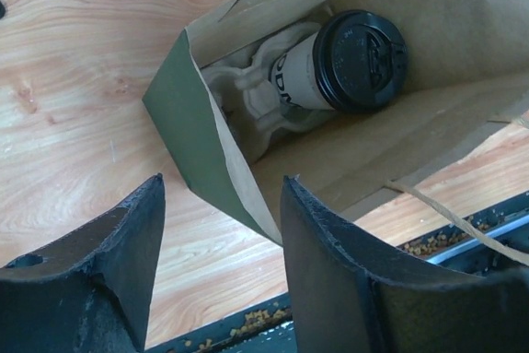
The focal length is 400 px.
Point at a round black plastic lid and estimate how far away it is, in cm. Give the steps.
Location: (361, 54)
Edges: (360, 10), (360, 111)
Size in pixels = 111 - 10 = 101 px
Real size ≈ 8.5 cm
Depth = focal length · real size / size in pixels = 400 · 8.5 / 101 = 33.7 cm
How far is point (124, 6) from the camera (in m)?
0.413
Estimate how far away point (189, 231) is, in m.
0.432
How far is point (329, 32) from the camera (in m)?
0.329
